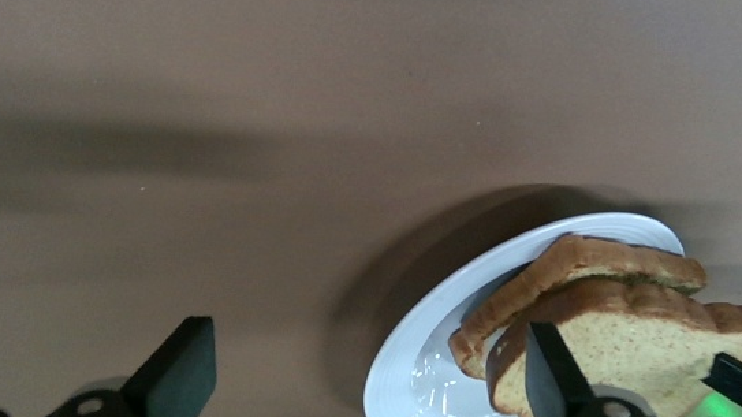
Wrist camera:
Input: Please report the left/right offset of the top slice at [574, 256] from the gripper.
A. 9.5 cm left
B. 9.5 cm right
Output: B. 9.5 cm right
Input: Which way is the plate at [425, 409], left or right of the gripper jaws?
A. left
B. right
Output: B. right
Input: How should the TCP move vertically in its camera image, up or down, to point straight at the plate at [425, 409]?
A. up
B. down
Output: B. down
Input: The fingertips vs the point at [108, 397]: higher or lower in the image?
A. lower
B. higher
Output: B. higher
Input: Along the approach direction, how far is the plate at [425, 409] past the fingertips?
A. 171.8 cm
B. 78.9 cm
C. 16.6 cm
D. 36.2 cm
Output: C. 16.6 cm
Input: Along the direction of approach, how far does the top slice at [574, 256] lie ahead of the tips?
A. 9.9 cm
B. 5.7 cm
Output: A. 9.9 cm
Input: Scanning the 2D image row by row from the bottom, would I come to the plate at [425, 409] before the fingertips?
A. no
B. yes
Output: B. yes
